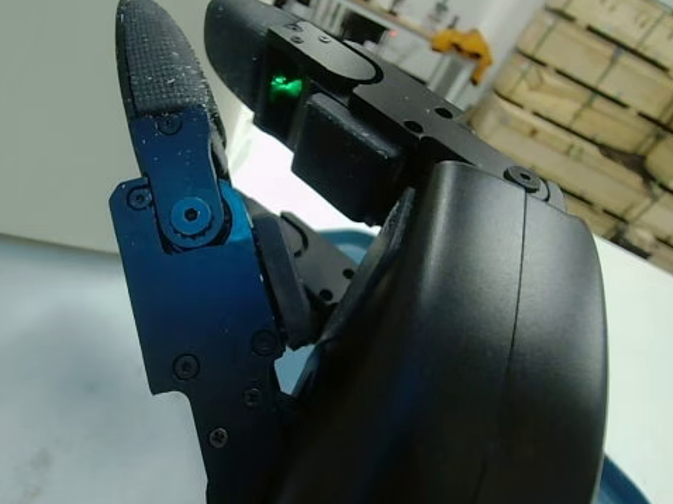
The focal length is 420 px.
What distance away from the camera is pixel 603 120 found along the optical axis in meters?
2.879

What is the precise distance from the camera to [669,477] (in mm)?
264

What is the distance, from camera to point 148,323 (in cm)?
6.7

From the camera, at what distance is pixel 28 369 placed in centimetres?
14.3

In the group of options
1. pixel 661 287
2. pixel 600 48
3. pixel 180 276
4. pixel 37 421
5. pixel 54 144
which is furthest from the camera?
pixel 600 48

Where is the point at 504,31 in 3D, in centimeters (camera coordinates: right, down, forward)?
(122.3, -160.9, 321.3)

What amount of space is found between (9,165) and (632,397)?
40.8 cm

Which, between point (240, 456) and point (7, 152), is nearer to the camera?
point (240, 456)

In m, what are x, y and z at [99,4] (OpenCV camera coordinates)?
(-0.081, -0.084, 0.139)

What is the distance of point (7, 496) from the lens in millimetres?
113

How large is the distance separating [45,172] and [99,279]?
0.051m

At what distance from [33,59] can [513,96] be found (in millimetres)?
3170

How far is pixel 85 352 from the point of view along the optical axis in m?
0.158

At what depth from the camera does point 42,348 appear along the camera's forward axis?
0.495 ft

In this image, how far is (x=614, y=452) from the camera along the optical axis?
262mm

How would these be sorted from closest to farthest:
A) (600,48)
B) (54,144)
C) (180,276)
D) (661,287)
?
1. (180,276)
2. (54,144)
3. (661,287)
4. (600,48)

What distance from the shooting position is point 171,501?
13.3cm

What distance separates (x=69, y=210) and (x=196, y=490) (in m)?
0.127

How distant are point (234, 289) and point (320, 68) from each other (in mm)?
56

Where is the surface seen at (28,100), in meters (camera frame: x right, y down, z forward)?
(-0.114, -0.056, 0.149)

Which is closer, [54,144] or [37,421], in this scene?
[37,421]

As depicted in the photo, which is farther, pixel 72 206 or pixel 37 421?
pixel 72 206

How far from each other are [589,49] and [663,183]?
97.1 centimetres
